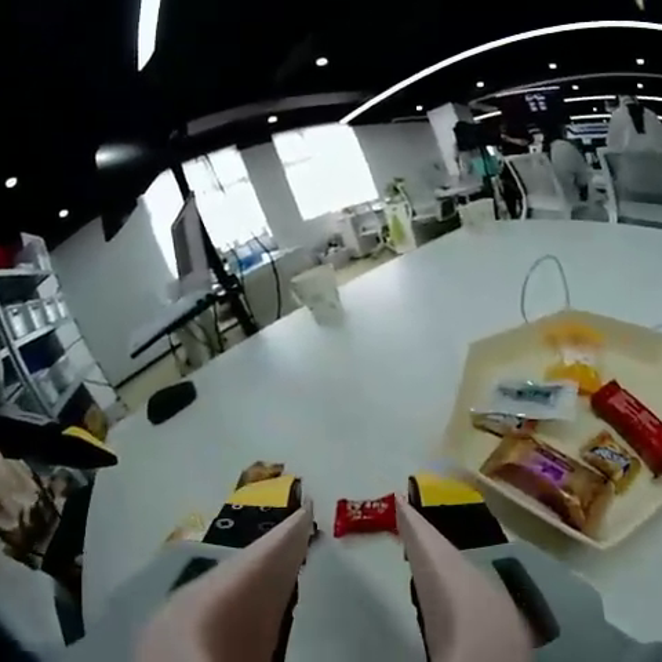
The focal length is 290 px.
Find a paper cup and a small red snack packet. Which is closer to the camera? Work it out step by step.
Paper cup: at (315, 288), depth ≈ 47.2 cm
Small red snack packet: at (373, 516), depth ≈ 15.3 cm
Comparison: 15.3 < 47.2
Answer: small red snack packet
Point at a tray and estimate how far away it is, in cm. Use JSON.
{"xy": [495, 355], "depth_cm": 23.1}
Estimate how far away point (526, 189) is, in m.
1.474
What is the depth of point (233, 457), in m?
0.257
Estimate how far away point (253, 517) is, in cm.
6.7
